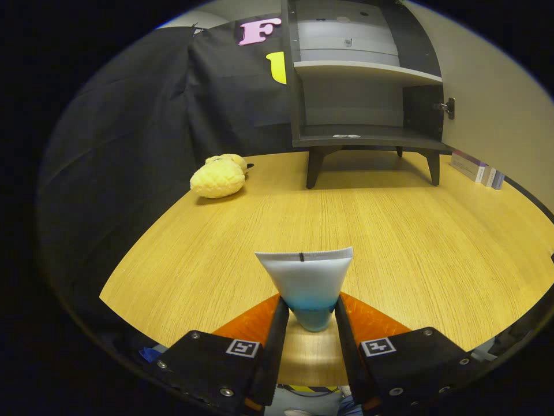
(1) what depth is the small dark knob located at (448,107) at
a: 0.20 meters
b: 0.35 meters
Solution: a
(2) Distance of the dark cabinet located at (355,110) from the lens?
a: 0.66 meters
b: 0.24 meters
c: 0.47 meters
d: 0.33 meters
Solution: c
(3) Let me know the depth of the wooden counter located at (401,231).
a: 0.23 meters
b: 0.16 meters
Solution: a
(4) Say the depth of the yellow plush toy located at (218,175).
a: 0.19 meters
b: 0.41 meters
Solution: b
